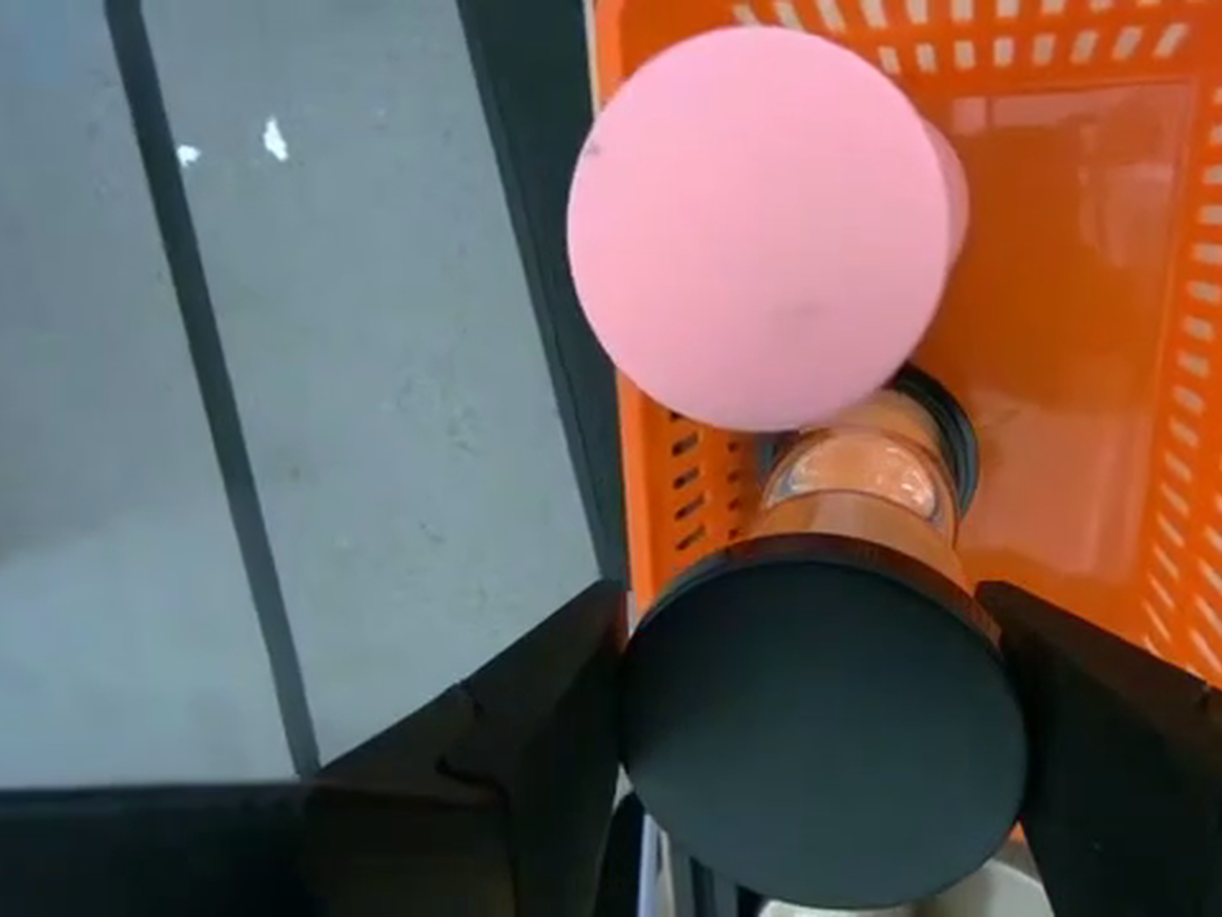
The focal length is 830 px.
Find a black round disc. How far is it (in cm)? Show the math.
Position in the image: (823, 722)
Edges: (622, 720), (1019, 720)
Apparent span = 1019 − 622 = 397 px
Real span ≈ 3.9 cm
Depth = focal length × real span ÷ apparent span = 830 × 3.9 ÷ 397 = 8.2 cm
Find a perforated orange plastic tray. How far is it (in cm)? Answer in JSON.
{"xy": [1172, 128], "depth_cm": 15.2}
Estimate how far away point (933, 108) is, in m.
0.164
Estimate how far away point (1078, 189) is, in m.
0.160
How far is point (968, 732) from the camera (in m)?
0.078
